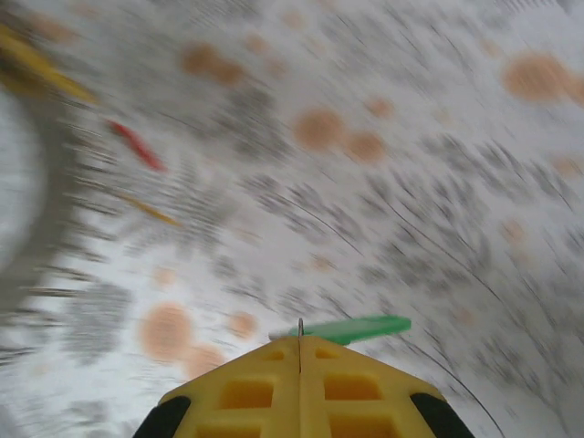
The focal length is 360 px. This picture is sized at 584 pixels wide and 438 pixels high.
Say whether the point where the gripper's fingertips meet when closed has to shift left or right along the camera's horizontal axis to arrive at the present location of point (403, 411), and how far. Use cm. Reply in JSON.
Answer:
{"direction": "right", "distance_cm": 1.7}

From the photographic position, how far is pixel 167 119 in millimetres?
323

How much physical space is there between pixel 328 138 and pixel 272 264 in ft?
0.363

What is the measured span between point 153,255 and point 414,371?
20.5 cm

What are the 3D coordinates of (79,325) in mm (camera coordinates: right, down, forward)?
(-164, 81, 269)

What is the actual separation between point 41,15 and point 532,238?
1.782 ft

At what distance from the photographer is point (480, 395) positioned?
0.210 m

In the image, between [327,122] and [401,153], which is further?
[327,122]

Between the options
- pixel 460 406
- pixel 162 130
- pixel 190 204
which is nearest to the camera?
pixel 460 406

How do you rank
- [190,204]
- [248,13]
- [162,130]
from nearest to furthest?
[190,204] → [162,130] → [248,13]

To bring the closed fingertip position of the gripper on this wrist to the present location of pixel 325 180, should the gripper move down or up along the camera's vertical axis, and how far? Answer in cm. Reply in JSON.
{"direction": "up", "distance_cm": 6.5}

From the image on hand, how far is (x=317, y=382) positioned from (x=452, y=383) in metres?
0.187

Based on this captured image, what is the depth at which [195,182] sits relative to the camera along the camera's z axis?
29.5 centimetres

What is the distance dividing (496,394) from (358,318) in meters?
0.091

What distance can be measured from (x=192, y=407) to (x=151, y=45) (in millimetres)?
386

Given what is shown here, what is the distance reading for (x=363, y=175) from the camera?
10.67 inches

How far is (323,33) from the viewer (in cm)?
32.5

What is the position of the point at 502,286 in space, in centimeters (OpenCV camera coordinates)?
(13.4, 4.4, 22.9)

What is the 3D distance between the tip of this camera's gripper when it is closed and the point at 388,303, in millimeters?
158

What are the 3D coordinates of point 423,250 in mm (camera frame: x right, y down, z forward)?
(89, 22, 245)

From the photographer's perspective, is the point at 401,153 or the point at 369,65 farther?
the point at 369,65

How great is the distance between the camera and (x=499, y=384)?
211 millimetres

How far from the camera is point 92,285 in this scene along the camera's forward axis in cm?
27.9

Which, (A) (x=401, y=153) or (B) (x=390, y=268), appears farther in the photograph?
(A) (x=401, y=153)

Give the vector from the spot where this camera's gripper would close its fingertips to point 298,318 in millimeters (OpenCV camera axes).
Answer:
(2, 32, 151)

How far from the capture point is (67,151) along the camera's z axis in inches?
13.01

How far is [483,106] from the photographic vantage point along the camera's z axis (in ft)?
0.898
